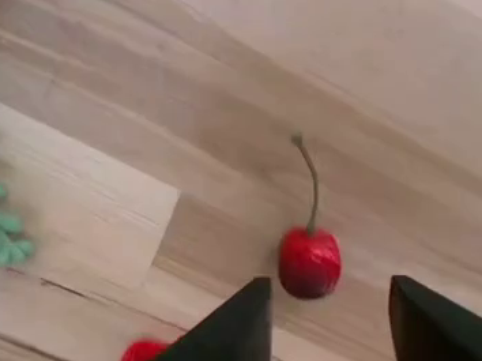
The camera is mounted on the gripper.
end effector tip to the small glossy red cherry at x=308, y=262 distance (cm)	2.9
